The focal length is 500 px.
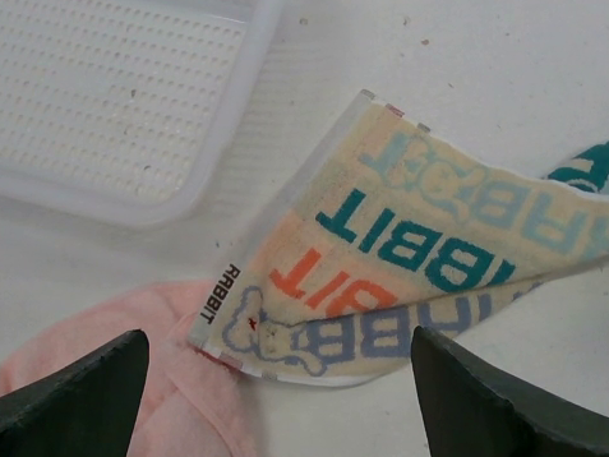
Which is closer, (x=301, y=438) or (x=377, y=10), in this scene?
(x=301, y=438)

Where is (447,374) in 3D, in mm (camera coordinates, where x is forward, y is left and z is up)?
(113, -33, -34)

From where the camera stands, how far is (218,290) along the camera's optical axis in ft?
1.166

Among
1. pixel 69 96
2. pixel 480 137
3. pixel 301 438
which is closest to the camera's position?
pixel 301 438

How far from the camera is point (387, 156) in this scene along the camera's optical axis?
402mm

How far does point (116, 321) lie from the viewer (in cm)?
36.6

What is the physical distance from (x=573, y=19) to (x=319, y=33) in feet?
0.728

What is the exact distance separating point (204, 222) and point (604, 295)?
0.997ft

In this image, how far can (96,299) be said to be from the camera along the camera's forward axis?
374 mm

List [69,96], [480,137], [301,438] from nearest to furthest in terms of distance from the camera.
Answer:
[301,438], [480,137], [69,96]

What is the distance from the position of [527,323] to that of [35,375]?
1.161 feet

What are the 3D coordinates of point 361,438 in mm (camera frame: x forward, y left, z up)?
(333, -39, -144)

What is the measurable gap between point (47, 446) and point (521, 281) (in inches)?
12.67

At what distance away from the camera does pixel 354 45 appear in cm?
44.0

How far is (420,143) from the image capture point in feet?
1.325

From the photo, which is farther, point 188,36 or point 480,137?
point 188,36

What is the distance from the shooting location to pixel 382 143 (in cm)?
40.6

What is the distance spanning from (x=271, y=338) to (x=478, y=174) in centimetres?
20.4

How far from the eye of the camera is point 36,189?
0.989 feet

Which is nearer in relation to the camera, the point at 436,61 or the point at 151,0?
the point at 436,61

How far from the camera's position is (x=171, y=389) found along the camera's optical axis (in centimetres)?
32.6

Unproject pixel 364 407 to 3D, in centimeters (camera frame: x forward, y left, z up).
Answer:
(33.9, -4.2, -12.5)

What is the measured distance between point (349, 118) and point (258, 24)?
0.383 feet
